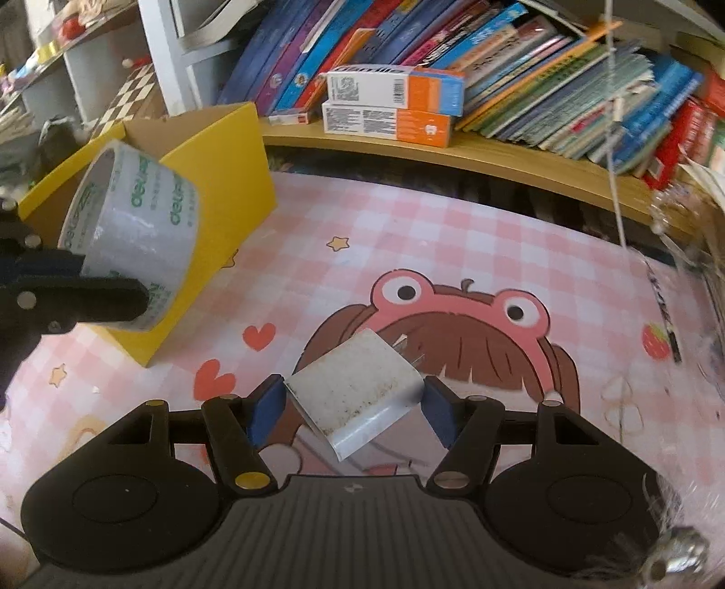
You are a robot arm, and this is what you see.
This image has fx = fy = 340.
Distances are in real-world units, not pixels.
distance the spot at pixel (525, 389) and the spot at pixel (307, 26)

0.45 m.

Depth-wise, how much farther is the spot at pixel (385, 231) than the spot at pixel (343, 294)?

0.04 m.

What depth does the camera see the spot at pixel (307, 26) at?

0.31 m.

